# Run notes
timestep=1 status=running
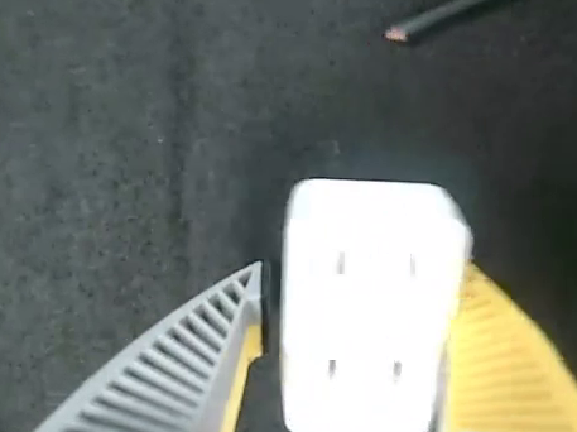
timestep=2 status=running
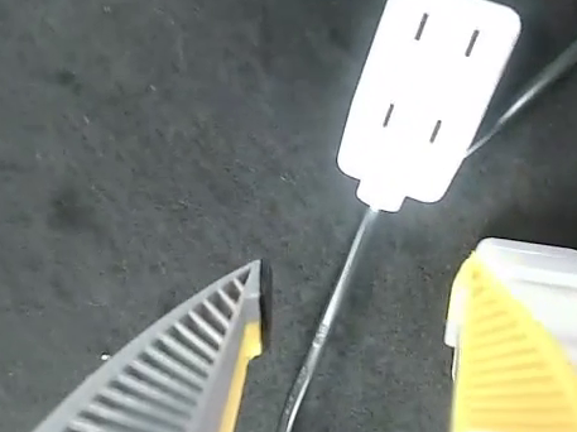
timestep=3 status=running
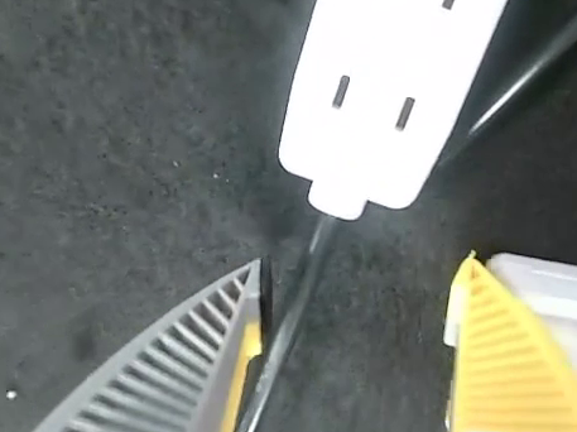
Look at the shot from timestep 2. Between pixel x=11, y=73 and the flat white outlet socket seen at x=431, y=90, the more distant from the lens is pixel x=11, y=73.
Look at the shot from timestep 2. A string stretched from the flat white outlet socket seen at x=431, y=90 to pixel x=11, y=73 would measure 122 millimeters.
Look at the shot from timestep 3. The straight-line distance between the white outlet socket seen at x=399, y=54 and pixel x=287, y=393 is 91 millimeters.
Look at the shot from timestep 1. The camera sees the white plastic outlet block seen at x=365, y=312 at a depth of 92 millimeters.
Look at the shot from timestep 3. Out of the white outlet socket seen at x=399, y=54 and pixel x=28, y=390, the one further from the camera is pixel x=28, y=390.
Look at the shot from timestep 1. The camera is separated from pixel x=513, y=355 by 94 millimeters.
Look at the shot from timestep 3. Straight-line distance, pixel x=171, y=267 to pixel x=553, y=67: 96 millimeters.
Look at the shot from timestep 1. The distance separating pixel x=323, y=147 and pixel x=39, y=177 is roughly 51 millimeters.
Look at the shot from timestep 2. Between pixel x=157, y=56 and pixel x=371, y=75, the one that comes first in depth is pixel x=371, y=75.
